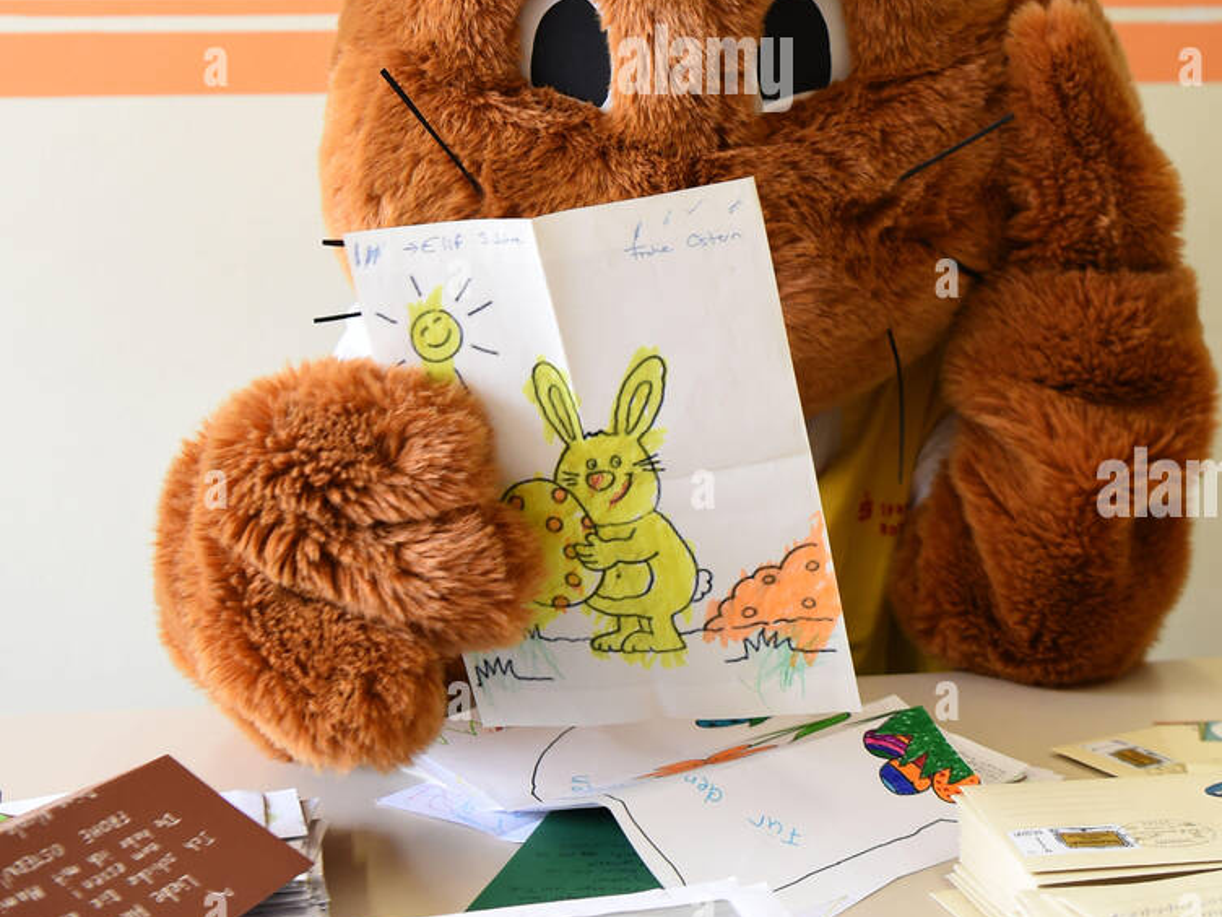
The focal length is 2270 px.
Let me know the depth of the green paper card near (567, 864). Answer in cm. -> 109.0 centimetres
